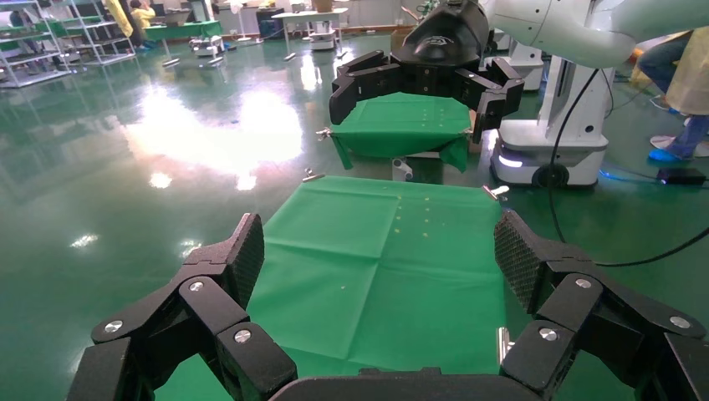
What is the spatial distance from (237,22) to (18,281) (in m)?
5.46

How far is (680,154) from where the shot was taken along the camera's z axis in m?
2.12

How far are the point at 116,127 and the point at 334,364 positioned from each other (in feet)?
11.26

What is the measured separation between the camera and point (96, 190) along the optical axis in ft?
7.53

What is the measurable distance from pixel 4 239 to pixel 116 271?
76.0 centimetres

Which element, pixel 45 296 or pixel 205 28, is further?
pixel 205 28

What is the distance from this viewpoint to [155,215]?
6.761ft

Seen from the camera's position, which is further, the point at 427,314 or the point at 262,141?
the point at 262,141

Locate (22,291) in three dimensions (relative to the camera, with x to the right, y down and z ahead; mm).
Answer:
(-1461, 382, 1581)

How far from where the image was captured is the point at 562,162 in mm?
1822

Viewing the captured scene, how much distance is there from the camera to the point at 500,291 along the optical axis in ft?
2.32

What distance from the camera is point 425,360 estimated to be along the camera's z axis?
1.935 ft

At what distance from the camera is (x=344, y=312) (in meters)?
0.68

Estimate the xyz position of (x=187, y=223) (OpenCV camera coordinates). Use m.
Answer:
(-0.918, 0.101, 1.985)

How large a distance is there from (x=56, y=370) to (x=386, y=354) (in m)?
1.33

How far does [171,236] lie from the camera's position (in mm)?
1896

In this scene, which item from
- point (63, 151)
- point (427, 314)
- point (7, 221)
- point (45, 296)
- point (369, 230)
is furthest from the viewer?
point (63, 151)

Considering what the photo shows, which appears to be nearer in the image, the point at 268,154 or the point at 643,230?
the point at 643,230

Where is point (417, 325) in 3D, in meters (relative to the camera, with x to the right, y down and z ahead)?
(0.111, 0.215, 0.648)

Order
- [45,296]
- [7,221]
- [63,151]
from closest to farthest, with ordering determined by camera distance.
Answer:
[45,296]
[7,221]
[63,151]

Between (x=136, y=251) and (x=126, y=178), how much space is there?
2.881ft

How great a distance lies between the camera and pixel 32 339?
54.04 inches

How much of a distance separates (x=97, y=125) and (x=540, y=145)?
351.9 centimetres
